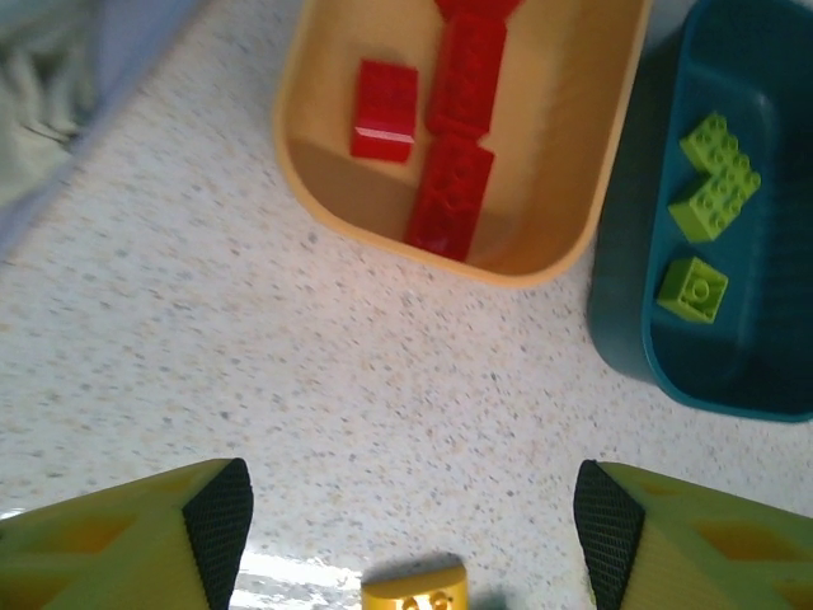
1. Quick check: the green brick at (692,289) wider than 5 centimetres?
no
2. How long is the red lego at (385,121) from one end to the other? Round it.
5 centimetres
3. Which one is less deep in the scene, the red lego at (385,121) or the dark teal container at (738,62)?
the red lego
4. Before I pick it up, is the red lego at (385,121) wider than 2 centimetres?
yes
